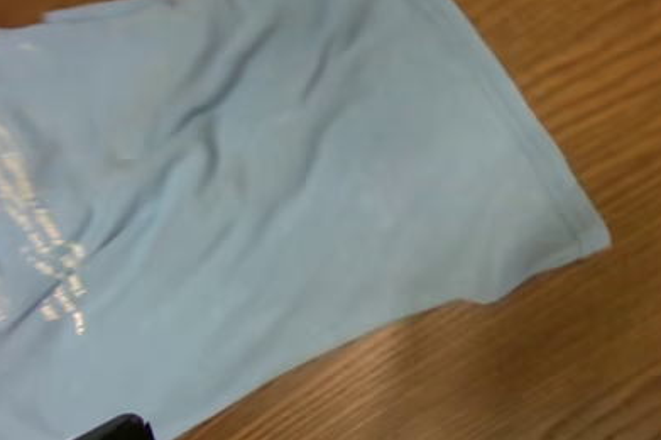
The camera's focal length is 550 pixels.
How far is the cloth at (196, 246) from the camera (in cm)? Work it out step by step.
Physical span ~ 22.8 cm
Edge pixels: (119, 1), (243, 394)
Span in pixels = sqrt((243 - 119)**2 + (394 - 1)**2) = 412 px
Distance from the camera = focal length * physical span / span in pixels = 550 * 22.8 / 412 = 30.4 cm
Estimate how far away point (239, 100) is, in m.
0.296
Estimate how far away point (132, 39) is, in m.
0.302
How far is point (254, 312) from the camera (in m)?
0.292
